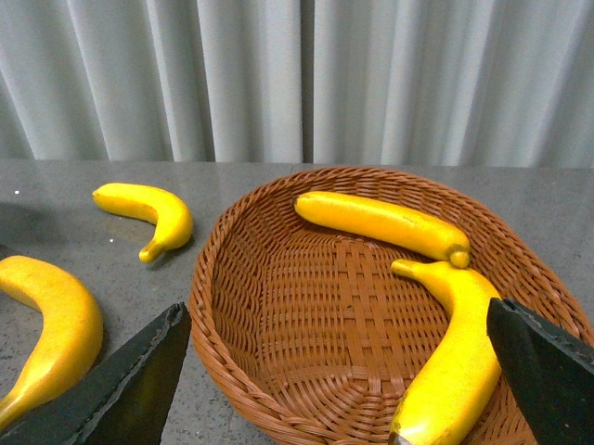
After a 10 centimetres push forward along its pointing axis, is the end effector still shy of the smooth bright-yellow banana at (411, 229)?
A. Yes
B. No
A. Yes
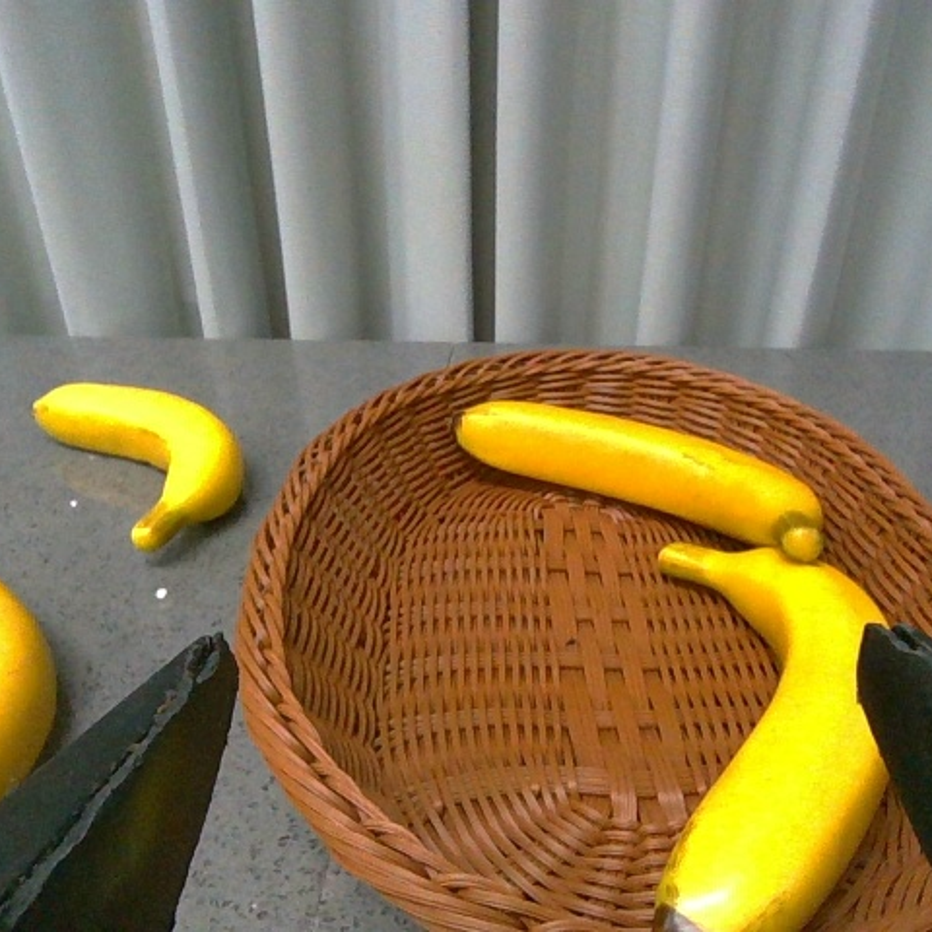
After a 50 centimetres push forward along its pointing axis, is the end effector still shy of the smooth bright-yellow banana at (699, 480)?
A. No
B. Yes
A. No
